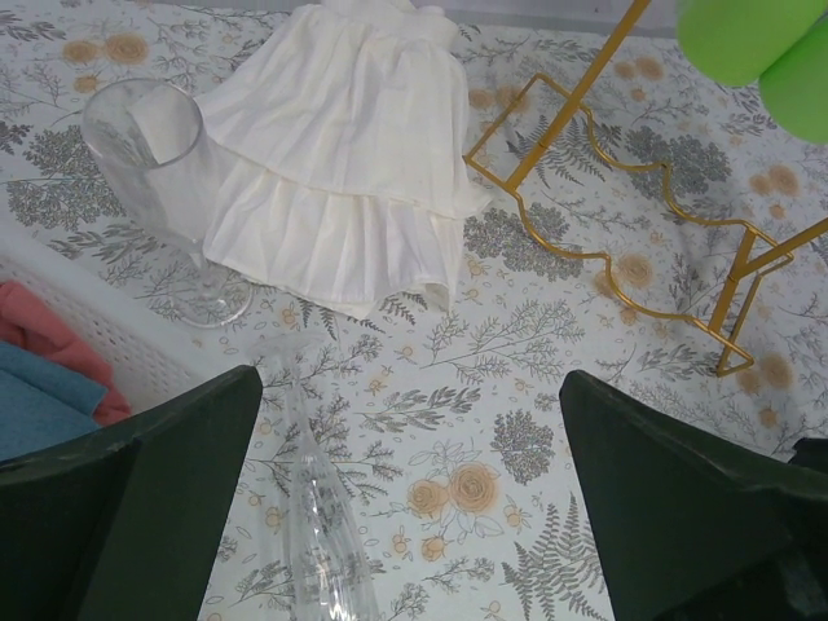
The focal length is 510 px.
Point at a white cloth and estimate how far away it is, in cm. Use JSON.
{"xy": [346, 197], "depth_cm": 44.1}
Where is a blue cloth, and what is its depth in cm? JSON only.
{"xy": [49, 401], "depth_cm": 29.0}
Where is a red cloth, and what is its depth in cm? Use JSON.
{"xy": [30, 326], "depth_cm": 31.9}
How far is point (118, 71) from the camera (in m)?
0.480
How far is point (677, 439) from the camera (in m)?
0.092
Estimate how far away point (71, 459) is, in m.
0.079
